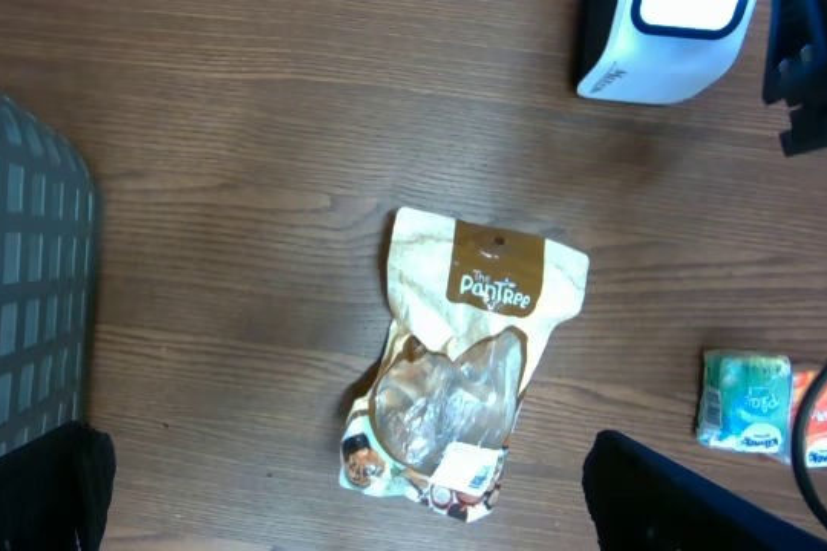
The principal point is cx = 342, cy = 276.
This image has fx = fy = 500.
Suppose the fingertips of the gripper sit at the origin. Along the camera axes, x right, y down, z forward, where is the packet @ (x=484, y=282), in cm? (10.1, -3.0, 25.7)
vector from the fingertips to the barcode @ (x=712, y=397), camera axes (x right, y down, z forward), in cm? (28.8, 6.0, 28.6)
